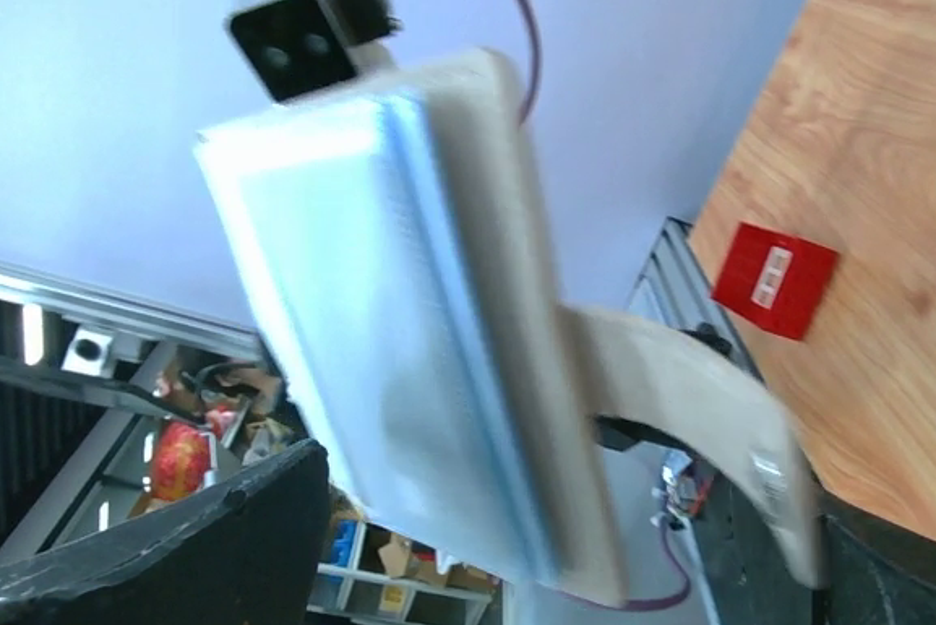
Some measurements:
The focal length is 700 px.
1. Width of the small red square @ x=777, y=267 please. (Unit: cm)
I'd estimate 6.1 centimetres.
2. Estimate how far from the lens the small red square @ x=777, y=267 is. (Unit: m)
Around 0.461 metres.
